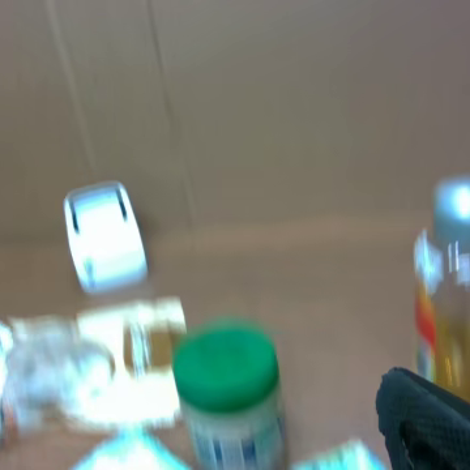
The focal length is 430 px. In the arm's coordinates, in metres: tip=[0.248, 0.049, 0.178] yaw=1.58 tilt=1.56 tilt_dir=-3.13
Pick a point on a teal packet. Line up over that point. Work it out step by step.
Teal packet: at (132, 451)
Where the gripper would land: below the image
Offset right in the image ≈ -0.062 m
Offset up in the image ≈ 0.119 m
Image right, in the arm's axes = (cos(yaw), sin(yaw)) = (cos(1.58), sin(1.58)) = (-0.009, 1.000)
Image up, in the arm's axes = (-sin(yaw), cos(yaw)) = (-1.000, -0.009)
Move = offset right × image right + offset up × image up = -0.062 × (-0.009, 1.000) + 0.119 × (-1.000, -0.009) = (-0.118, -0.063) m
New position = tip + move = (0.248, 0.049) + (-0.118, -0.063) = (0.130, -0.014) m
Distance to move = √((-0.118)² + (-0.063)²) = 0.134 m
Lined up already (within 0.02 m)? 0.134 ≥ 0.02, so no
